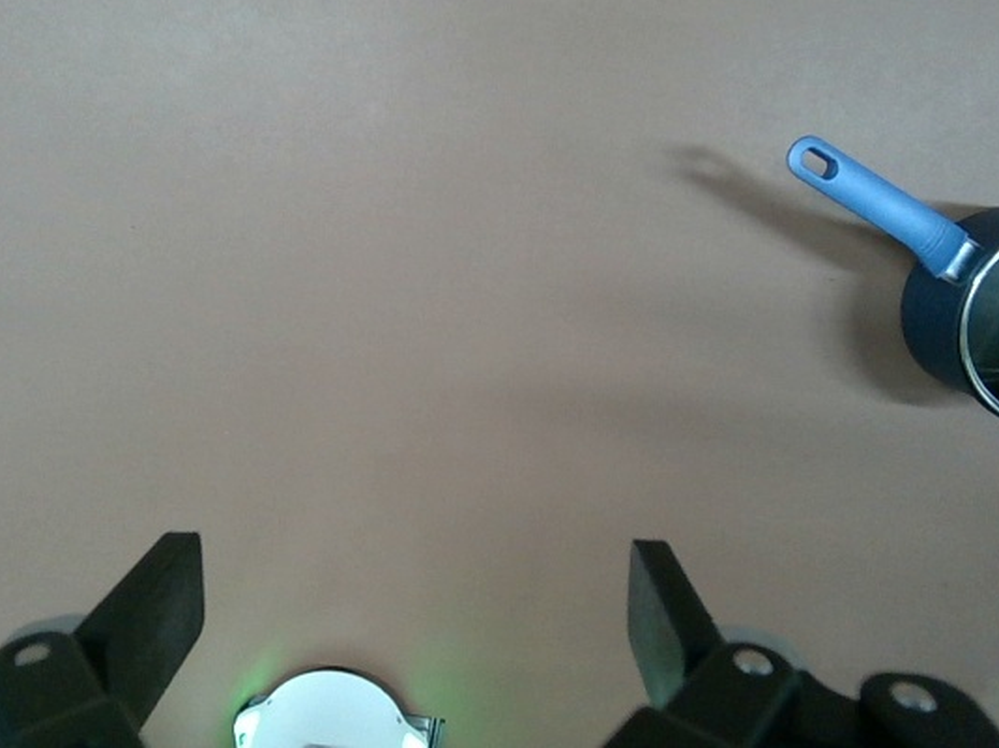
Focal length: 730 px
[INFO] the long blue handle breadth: 0.03m
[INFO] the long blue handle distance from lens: 0.52m
